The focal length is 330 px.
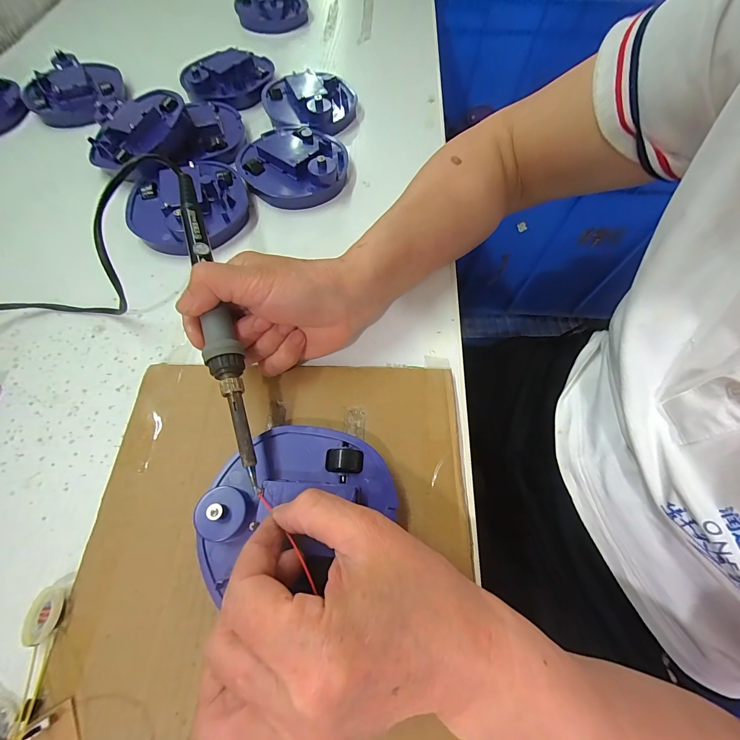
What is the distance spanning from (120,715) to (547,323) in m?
0.819

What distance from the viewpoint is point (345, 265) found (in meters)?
0.216

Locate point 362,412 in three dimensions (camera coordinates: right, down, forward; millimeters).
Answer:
(-5, 30, 233)

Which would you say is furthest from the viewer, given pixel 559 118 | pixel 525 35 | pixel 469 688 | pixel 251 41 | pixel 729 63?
pixel 525 35

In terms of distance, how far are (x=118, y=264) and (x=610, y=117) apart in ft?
1.264

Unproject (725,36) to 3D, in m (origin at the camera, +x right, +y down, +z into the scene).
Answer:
(0.175, -0.164, 0.163)

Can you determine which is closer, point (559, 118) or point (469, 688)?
point (469, 688)

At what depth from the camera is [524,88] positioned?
0.777 meters

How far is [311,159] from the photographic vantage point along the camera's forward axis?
1.042 feet

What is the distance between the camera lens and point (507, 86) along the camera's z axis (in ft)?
2.480

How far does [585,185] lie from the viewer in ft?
0.867

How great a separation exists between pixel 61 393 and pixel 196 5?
2.658 ft

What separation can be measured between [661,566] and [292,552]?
0.270 metres

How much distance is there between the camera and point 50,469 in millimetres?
220

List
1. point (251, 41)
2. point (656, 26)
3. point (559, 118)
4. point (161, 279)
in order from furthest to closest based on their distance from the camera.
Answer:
point (251, 41) > point (161, 279) > point (559, 118) > point (656, 26)

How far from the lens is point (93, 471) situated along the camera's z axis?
219 mm

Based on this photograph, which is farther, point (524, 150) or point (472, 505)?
point (524, 150)

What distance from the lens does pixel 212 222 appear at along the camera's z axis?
1.000ft

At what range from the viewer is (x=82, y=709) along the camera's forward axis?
164 mm

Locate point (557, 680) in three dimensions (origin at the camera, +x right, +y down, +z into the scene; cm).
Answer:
(7.7, 12.7, 13.6)

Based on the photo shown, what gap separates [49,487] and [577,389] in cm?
42.2

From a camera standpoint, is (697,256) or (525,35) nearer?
(697,256)

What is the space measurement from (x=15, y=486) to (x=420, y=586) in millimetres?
263
